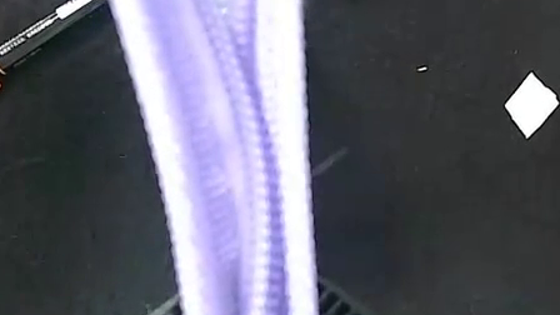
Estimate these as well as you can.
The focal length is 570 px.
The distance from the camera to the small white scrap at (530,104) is 27.3 centimetres.
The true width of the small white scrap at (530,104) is 2.2 centimetres.
